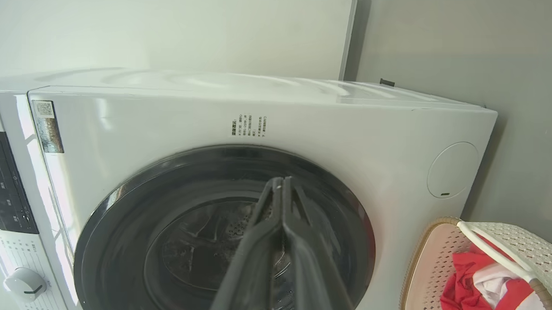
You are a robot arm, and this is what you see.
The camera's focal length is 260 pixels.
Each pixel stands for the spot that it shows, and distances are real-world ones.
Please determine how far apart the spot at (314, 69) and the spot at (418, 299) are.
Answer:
about 78.4 cm
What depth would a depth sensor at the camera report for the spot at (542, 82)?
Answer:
about 37.6 cm
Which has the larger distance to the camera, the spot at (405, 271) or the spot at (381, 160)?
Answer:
the spot at (405, 271)
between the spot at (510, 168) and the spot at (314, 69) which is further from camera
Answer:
the spot at (314, 69)
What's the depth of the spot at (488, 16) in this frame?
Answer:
about 47.8 cm
